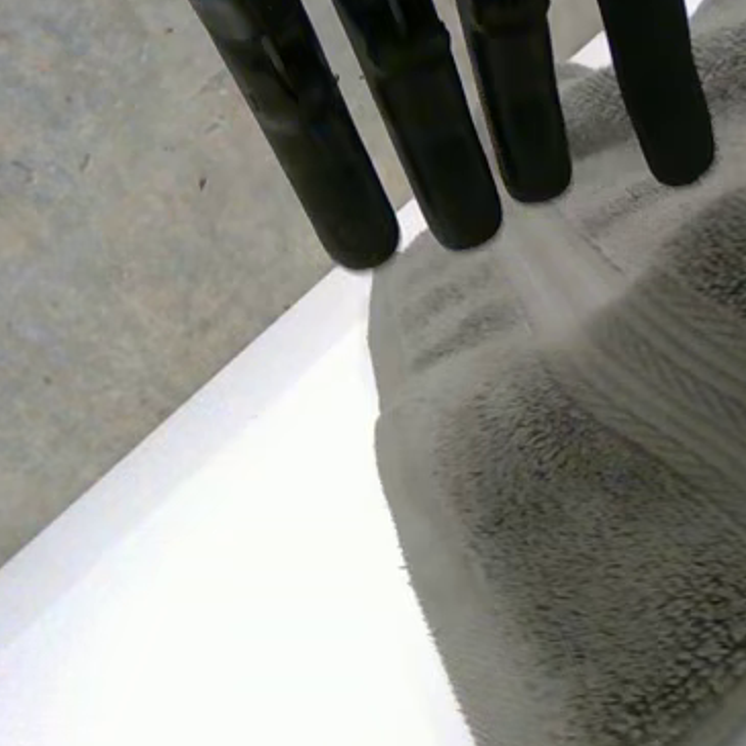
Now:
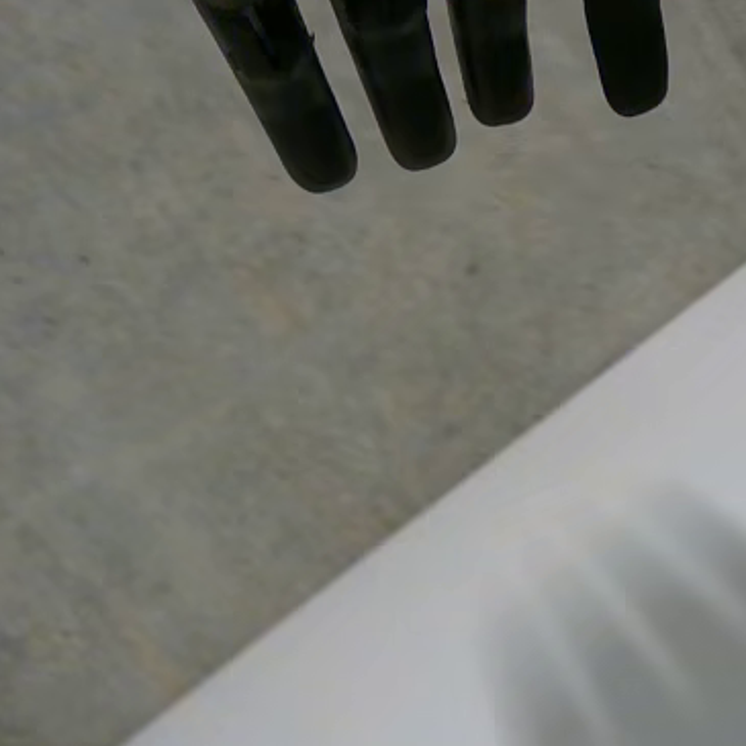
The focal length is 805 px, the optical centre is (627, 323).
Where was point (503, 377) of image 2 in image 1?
[247, 274]
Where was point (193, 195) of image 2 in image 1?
out of view
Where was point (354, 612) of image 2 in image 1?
[129, 482]
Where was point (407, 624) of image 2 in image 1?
[167, 479]
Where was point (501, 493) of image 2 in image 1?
[249, 370]
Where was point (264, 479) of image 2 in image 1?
[31, 385]
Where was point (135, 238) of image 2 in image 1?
out of view
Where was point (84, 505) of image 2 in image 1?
out of view
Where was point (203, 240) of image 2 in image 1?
out of view
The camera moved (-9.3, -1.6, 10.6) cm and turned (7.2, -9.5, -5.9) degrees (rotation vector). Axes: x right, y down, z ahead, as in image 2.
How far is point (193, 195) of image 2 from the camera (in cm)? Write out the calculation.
In image 1: out of view, so can't triangulate
Depth by eye ~ 42.2 cm
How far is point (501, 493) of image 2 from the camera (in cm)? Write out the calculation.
In image 1: (249, 370)
Lens distortion: small
Without the rotation = (249, 370) rotated by (-7.2, 9.5, 5.9) degrees = (390, 436)
Parallax in x = 390 - 501 = -111 px
Pixels from centre = 390 - 627 = -237 px
Depth = (focal length * move right - pixels from centre * move ahead) / parallax = (805 * (-9.3) - (-237) * 10.6) / (-111) = (-7486.5 - (-2512.2)) / (-111) = -4974.3 / (-111) = 44.8 cm
